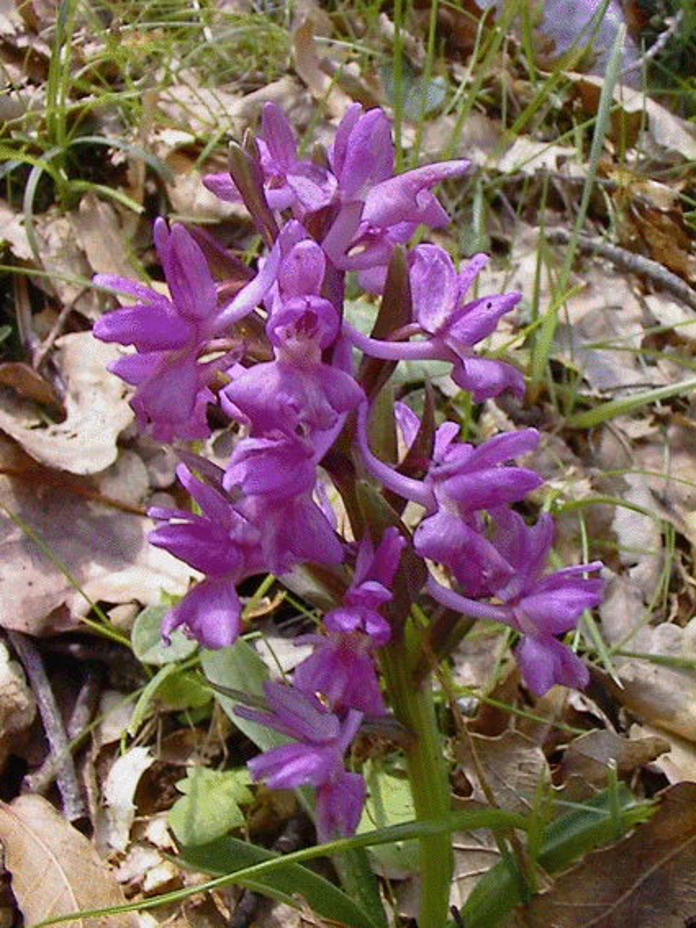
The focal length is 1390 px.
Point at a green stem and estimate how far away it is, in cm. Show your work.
Pixel: (423, 778)
Endpoints: (400, 644), (442, 925)
Size in the image = sqrt((442 - 400)^2 + (925 - 644)^2) = 284 px
Actual size ≈ 3.2 cm
Distance from the camera = focal length * actual size / size in the image = 1390 * 3.2 / 284 = 15.7 cm
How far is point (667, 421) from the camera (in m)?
0.24
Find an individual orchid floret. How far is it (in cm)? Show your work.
Pixel: (176, 334)
Endpoints: (156, 437), (192, 236)
Size in the image = sqrt((192 - 156)^2 + (437 - 236)^2) = 204 px
Actual size ≈ 2.0 cm
Distance from the camera = focal length * actual size / size in the image = 1390 * 2.0 / 204 = 13.6 cm
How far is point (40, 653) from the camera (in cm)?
19.6
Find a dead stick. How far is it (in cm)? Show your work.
Pixel: (51, 727)
Endpoints: (20, 632), (81, 819)
Size in the image = sqrt((81 - 20)^2 + (819 - 632)^2) = 197 px
Actual size ≈ 2.6 cm
Distance from the camera = focal length * actual size / size in the image = 1390 * 2.6 / 197 = 18.3 cm
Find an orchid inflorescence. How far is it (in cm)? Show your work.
Pixel: (338, 437)
Endpoints: (272, 103), (351, 830)
Size in the image = sqrt((351 - 272)^2 + (830 - 103)^2) = 731 px
Actual size ≈ 7.5 cm
Distance from the camera = focal length * actual size / size in the image = 1390 * 7.5 / 731 = 14.3 cm
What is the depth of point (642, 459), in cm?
23.5
